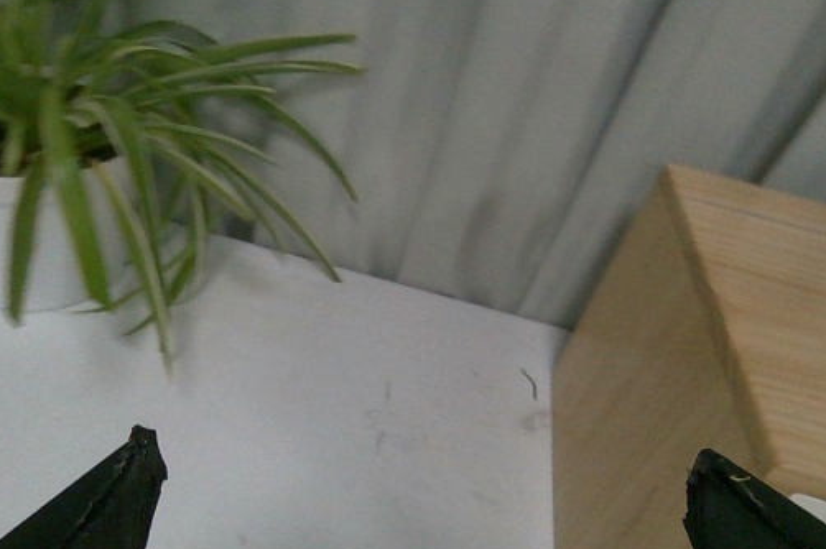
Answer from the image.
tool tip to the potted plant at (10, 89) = 44.2 centimetres.
